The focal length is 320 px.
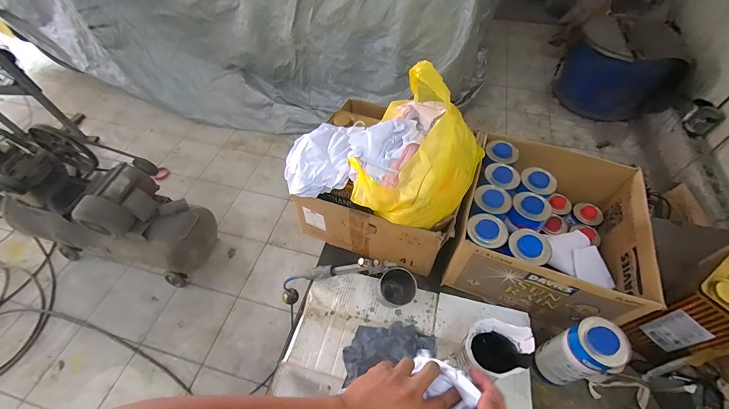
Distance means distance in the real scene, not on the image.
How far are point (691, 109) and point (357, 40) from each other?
1.914 metres

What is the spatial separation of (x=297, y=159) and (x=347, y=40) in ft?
4.573

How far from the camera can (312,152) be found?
0.730m

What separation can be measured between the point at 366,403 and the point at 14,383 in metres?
1.705

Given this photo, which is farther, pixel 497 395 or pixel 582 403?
pixel 582 403

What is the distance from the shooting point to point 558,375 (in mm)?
645

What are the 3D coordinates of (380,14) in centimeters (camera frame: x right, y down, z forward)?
(8.6, -100.9, 170.3)

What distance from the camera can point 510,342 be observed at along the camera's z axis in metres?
0.635

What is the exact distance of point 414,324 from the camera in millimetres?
752

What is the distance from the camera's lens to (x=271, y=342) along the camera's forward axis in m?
1.390

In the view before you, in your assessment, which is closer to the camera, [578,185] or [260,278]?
[578,185]

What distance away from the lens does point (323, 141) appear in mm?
749

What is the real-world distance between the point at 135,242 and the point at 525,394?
1358mm

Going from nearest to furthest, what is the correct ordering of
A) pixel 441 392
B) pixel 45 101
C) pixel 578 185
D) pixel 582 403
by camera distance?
1. pixel 441 392
2. pixel 582 403
3. pixel 578 185
4. pixel 45 101

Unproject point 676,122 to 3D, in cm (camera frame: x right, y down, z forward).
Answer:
(183.5, -48.1, 189.3)

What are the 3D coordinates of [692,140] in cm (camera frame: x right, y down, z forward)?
(181.9, -35.5, 178.5)

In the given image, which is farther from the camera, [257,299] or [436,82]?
[257,299]

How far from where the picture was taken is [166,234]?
125.2cm

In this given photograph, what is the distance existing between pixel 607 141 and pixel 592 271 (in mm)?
1850

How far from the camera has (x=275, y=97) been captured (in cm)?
226.5

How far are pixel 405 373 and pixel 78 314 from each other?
1.612 metres

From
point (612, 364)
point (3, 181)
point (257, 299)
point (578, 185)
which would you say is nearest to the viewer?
point (612, 364)

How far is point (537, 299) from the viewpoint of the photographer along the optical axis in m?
0.706
